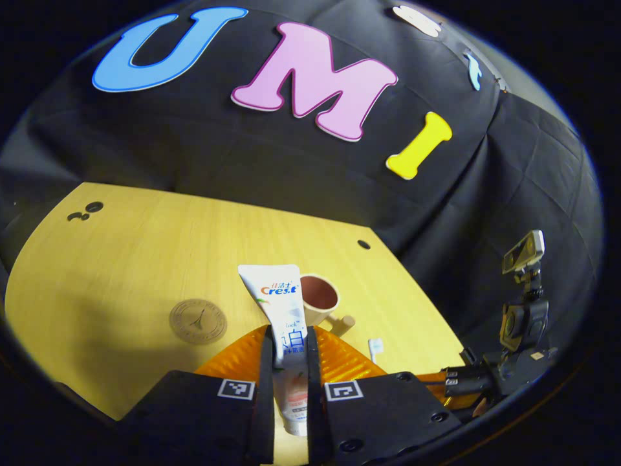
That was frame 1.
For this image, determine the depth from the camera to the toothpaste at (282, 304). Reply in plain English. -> The range from the camera to the toothpaste at (282, 304) is 12.9 cm.
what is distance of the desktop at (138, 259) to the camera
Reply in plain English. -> Along the camera's viewing axis, the desktop at (138, 259) is 28.1 cm out.
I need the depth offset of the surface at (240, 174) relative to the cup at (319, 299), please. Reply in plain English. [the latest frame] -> Along the depth axis, the surface at (240, 174) lies beyond the cup at (319, 299) by 21.5 cm.
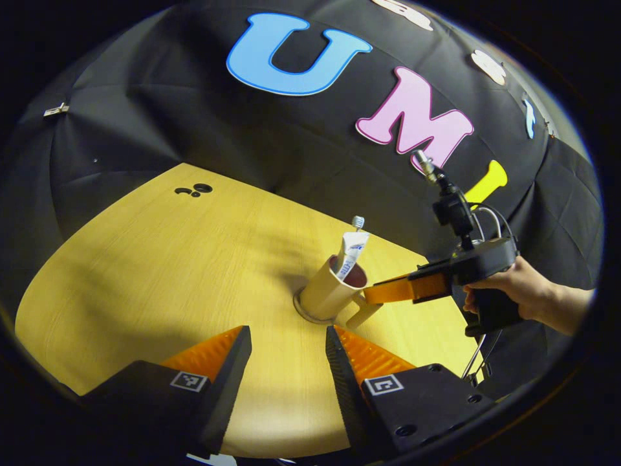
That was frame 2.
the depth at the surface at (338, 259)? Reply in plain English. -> Judging by eye, the surface at (338, 259) is 28.7 cm from the camera.
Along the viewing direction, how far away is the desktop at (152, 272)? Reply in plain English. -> Relative to the camera, the desktop at (152, 272) sits at a depth of 23.2 cm.
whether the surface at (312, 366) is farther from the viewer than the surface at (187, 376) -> yes
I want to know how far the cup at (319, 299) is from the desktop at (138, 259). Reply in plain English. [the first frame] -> Going straight from the cup at (319, 299) to the desktop at (138, 259) covers 33.7 cm.
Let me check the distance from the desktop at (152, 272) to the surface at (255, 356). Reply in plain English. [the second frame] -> Measured in 3D, the distance from the desktop at (152, 272) to the surface at (255, 356) is 19.9 cm.
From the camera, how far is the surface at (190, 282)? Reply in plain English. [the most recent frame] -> Looking through the camera, the surface at (190, 282) is about 25.8 cm away.
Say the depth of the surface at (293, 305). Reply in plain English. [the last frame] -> Along the camera's viewing axis, the surface at (293, 305) is 32.3 cm out.
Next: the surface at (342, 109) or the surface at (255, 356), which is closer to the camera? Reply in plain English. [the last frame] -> Of the surface at (342, 109) and the surface at (255, 356), nearest the camera position is the surface at (255, 356).
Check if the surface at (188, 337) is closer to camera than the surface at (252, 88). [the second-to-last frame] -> yes
